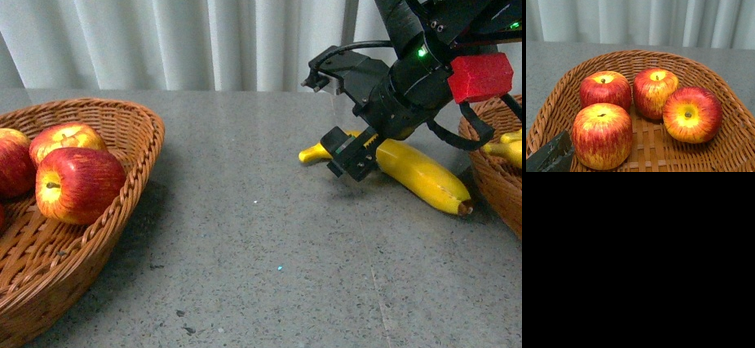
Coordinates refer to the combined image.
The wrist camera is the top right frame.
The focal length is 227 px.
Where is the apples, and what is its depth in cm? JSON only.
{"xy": [602, 134], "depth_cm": 22.7}
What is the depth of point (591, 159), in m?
0.233
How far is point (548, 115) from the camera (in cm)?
25.7
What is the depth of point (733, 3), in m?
0.602
